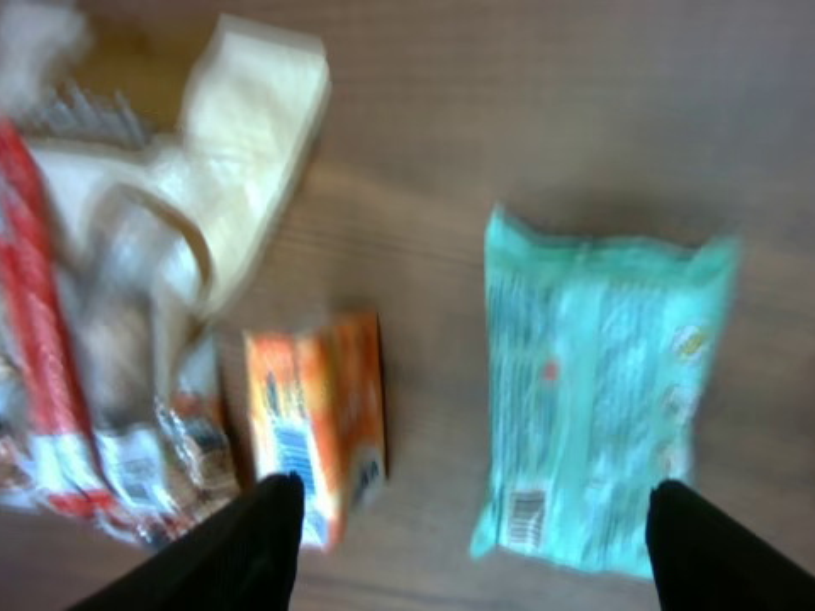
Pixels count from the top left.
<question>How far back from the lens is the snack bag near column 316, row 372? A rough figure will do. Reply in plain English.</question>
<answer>Approximately 176mm.</answer>
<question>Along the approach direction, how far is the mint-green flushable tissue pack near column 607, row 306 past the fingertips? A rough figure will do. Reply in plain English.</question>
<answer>Around 83mm to go.</answer>
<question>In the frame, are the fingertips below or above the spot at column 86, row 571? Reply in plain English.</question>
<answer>In the frame, the fingertips are above the spot at column 86, row 571.</answer>
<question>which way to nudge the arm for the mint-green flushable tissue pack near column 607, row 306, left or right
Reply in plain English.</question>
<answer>I'm going with right.</answer>
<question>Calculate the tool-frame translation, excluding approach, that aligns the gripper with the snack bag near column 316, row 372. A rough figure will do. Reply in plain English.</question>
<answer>Move the gripper 52mm left and 22mm down.</answer>
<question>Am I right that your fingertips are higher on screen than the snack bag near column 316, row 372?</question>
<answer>No.</answer>
